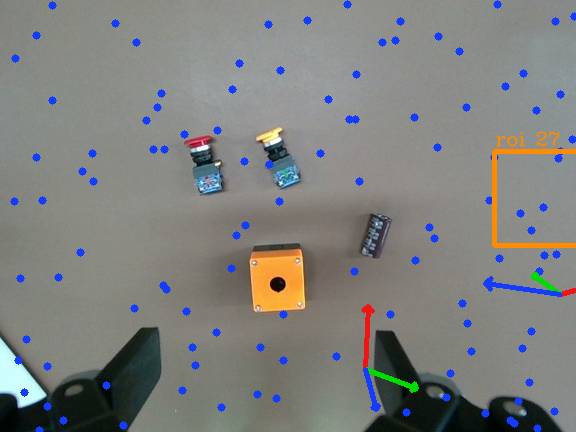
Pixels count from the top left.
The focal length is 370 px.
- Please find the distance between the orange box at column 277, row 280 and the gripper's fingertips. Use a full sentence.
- From the end effector fingertips to the orange box at column 277, row 280 it is 0.360 m.
